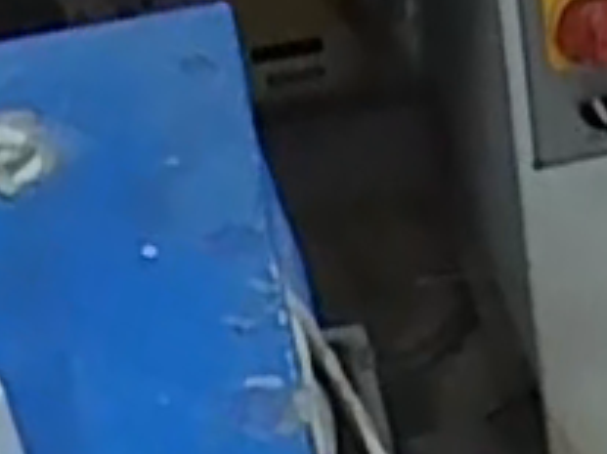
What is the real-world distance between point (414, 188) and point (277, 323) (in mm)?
1041

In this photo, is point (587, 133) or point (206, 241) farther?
point (587, 133)

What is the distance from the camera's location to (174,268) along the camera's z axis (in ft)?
2.311

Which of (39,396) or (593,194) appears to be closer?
(39,396)

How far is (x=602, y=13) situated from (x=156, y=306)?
1.515ft

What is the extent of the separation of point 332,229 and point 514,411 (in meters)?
0.335

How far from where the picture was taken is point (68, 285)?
708 millimetres

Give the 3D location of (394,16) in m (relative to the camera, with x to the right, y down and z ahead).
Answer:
(0.082, -0.191, 1.566)

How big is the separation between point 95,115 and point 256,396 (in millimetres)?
223

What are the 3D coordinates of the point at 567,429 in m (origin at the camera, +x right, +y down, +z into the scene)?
(0.198, 0.152, 1.294)

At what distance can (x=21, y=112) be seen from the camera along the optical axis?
0.808 m

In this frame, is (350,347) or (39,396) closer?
(39,396)

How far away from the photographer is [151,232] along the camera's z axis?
2.374 feet

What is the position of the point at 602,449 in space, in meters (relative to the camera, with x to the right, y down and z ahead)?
(0.226, 0.169, 1.302)

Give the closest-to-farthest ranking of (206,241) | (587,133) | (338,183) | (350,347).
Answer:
(206,241)
(587,133)
(350,347)
(338,183)

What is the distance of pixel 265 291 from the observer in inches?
26.80

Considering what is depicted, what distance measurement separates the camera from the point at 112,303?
2.278ft

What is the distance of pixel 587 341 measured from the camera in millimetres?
1243

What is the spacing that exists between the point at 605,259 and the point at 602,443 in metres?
0.173

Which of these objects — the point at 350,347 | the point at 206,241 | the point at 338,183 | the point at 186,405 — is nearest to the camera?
the point at 186,405

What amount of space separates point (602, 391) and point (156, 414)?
693mm

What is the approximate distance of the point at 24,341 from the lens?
68.1 centimetres

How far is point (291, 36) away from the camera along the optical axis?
4.469ft
